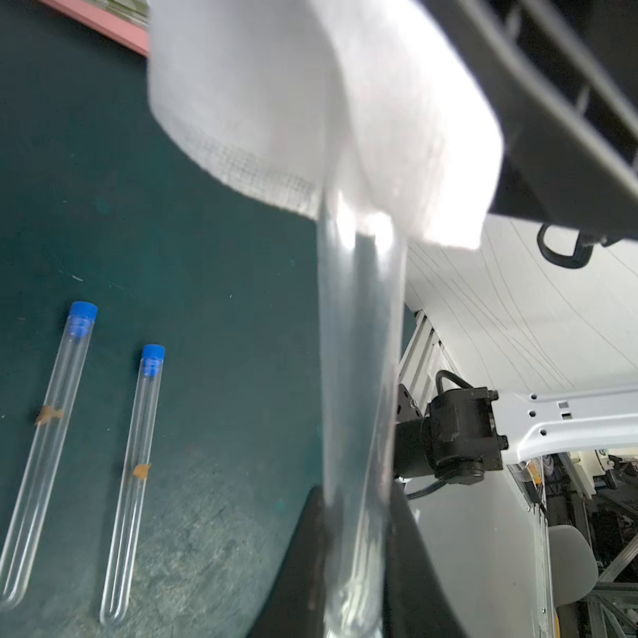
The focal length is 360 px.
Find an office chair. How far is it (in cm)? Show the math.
Location: (569, 558)
Edges: (571, 525), (576, 601)
Size in the image = sqrt((576 - 571)^2 + (601 - 525)^2) = 76 px
Real size: about 22.2 cm
Distance from the camera = focal length * real size / size in the image = 360 * 22.2 / 76 = 105.2 cm
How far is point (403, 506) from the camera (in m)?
0.085
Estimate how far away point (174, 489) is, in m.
0.255
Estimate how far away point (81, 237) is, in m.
0.266
